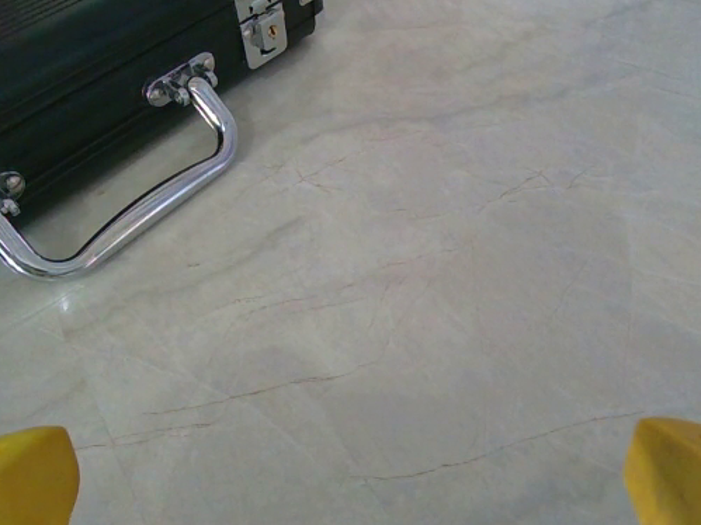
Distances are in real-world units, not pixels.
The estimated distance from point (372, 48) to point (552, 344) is 192 millimetres.
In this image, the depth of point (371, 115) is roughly 260 millimetres.
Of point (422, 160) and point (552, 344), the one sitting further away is point (422, 160).
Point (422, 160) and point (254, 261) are 86 millimetres apart.
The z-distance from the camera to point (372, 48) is 297 millimetres.
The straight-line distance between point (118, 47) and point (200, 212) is 71 millimetres.
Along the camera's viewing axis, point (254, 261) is 208 millimetres out.
